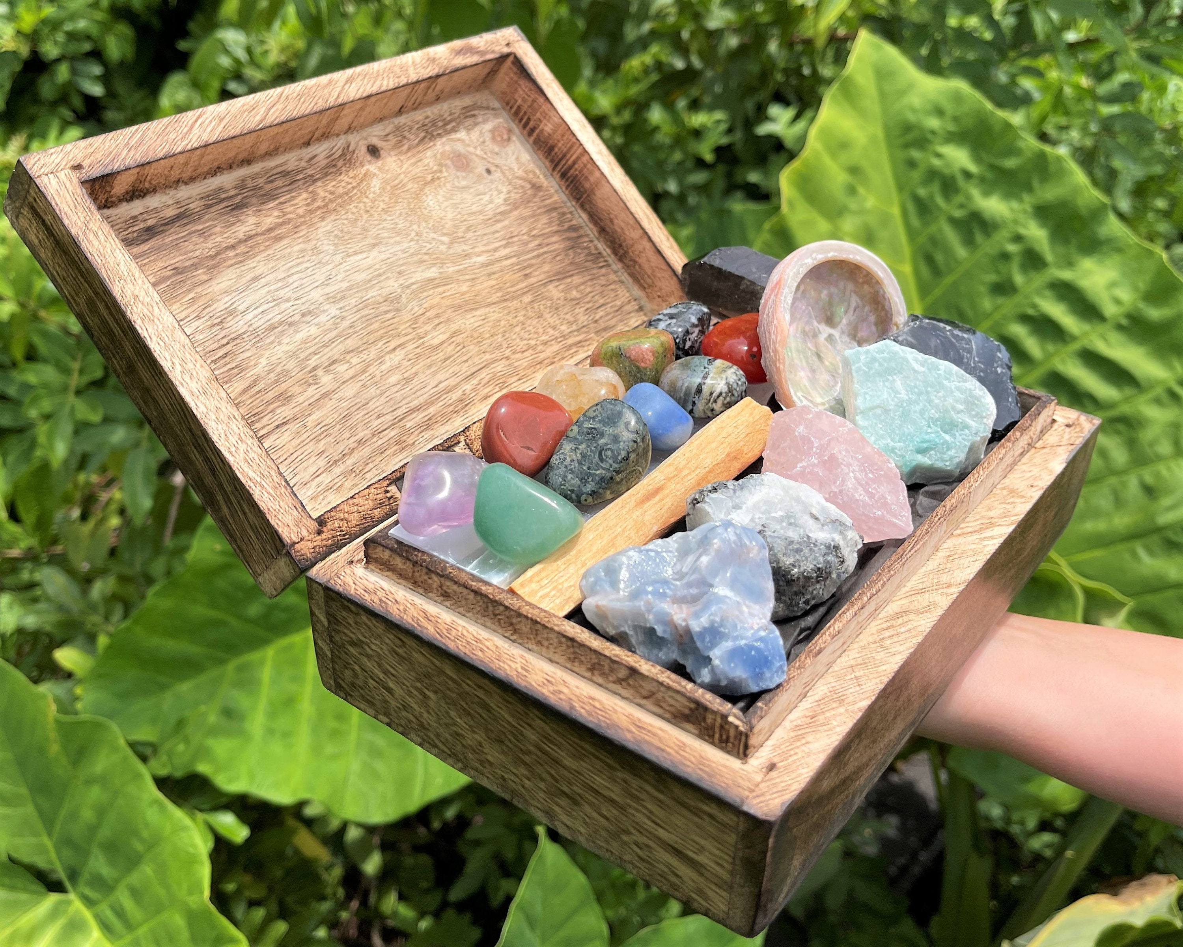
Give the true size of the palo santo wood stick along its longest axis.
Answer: 9.2 cm
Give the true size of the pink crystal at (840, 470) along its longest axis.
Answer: 5.3 cm
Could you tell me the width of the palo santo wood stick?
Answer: 1.5 cm
